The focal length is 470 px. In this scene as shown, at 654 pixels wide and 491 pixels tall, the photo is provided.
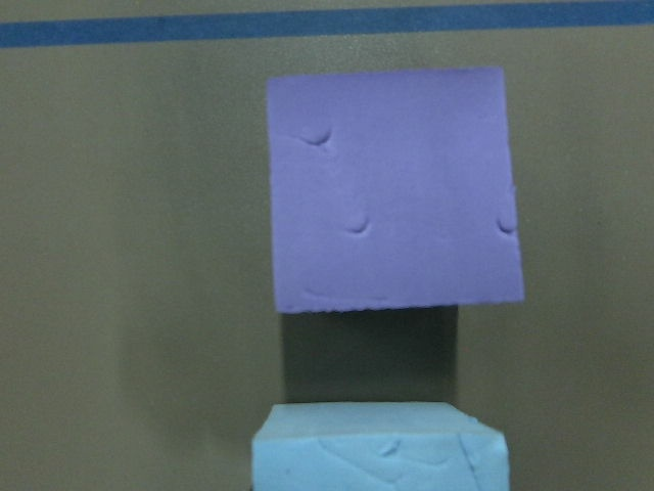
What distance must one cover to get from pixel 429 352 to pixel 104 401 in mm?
121

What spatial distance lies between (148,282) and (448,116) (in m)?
0.122

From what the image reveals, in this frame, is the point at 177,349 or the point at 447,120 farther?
the point at 177,349

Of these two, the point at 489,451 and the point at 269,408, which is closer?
the point at 489,451

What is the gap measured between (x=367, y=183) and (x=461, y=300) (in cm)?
3.7

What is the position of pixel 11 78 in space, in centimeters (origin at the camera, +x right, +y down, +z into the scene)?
(-12.3, -6.4, 18.2)

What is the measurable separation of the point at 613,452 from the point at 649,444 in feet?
0.044

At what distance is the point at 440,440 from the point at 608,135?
5.35 inches

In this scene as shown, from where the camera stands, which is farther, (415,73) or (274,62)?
(274,62)

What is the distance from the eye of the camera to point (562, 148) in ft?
0.585

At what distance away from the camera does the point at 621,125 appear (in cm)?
17.9

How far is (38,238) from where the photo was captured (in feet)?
0.583

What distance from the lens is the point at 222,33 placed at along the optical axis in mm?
183

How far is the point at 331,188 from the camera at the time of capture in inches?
4.63

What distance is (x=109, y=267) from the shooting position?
17.6 centimetres

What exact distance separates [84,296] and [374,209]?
121 millimetres

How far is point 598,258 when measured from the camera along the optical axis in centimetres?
17.5

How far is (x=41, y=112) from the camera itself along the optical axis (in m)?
0.181

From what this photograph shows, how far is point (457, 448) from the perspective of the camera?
113mm

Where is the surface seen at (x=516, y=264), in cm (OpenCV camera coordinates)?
(4.6, 0.5, 11.5)

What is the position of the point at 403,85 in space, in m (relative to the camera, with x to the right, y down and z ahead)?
(0.019, -0.040, 0.120)
